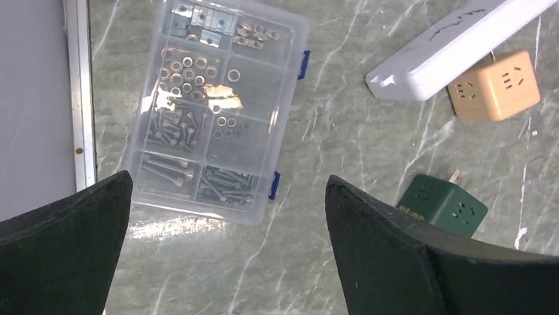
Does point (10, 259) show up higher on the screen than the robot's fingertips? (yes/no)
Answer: No
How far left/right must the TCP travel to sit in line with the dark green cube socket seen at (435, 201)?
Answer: Right by 20.6 cm
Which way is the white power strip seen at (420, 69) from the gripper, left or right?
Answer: Right
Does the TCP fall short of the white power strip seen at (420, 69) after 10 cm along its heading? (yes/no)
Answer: Yes
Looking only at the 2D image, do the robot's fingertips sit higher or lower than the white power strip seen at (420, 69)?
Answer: Lower
